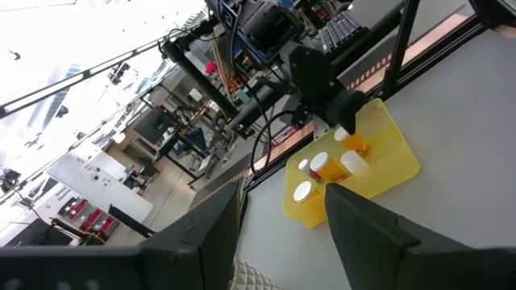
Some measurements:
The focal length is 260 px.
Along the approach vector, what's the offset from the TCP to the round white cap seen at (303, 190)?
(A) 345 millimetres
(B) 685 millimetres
(A) 345 millimetres

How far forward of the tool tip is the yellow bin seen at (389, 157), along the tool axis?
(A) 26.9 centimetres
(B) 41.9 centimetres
(A) 26.9 centimetres

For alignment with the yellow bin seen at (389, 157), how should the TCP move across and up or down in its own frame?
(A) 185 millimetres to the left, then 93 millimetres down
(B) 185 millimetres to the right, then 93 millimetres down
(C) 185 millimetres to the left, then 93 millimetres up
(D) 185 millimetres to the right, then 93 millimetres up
(B) 185 millimetres to the right, then 93 millimetres down

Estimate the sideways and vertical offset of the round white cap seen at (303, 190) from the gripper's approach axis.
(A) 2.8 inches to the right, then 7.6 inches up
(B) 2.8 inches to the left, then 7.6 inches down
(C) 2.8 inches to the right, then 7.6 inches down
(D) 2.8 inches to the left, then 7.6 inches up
(C) 2.8 inches to the right, then 7.6 inches down

